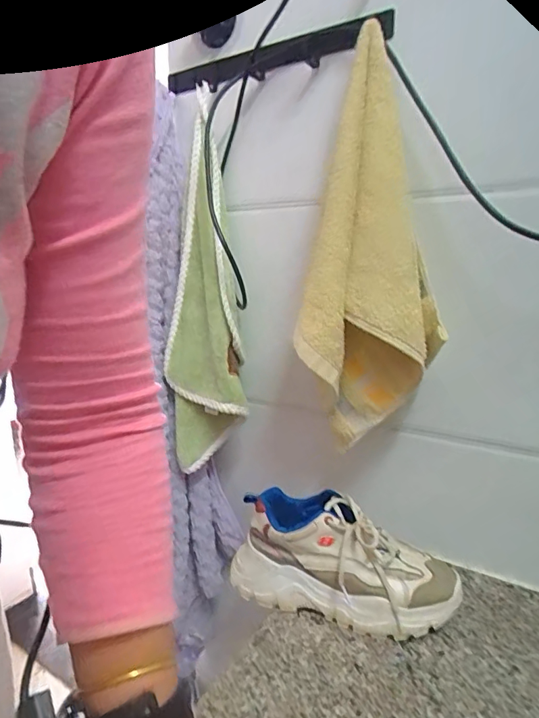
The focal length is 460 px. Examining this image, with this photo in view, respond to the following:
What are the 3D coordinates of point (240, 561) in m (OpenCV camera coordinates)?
(-0.036, 0.246, 0.555)

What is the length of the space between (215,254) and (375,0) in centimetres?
36.2

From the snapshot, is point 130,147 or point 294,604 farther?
point 294,604

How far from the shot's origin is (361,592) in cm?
49.4

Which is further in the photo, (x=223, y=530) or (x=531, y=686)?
(x=223, y=530)

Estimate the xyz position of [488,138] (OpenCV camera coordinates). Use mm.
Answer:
(233, -234, 484)

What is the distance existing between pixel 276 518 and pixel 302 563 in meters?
0.06

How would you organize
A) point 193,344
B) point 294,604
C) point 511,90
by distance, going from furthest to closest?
point 193,344, point 294,604, point 511,90

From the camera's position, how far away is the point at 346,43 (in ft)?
1.84

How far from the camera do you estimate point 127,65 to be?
223 millimetres

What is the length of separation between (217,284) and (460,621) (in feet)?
1.66

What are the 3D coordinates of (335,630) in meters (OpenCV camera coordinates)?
(0.072, 0.297, 0.499)

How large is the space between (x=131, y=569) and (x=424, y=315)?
37.9cm

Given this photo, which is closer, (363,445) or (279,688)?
(279,688)

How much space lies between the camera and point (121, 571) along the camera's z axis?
0.27 m

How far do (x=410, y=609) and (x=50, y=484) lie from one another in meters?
0.39

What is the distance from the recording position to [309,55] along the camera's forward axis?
1.951 feet

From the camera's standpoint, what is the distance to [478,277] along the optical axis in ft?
2.71

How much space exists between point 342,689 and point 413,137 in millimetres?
581

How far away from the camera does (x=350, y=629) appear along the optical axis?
49.8cm

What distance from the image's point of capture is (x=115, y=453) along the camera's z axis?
11.54 inches

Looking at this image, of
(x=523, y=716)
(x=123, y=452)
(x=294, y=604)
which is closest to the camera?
(x=123, y=452)

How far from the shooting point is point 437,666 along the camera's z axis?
0.46 meters
